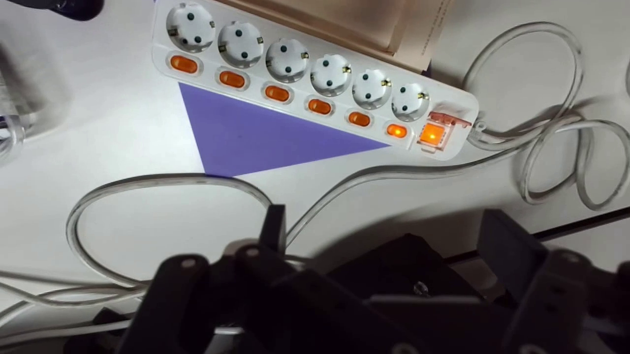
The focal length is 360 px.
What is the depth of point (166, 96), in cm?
35.7
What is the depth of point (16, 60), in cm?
32.7
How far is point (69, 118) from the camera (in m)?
0.35
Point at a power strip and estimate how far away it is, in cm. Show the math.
Position in the image: (226, 50)
Endpoints: (154, 27), (470, 129)
Size in pixels = sqrt((470 - 154)^2 + (129 - 27)^2) = 332 px
Actual size ≈ 31.0 cm
Depth = focal length * actual size / size in pixels = 360 * 31.0 / 332 = 33.6 cm
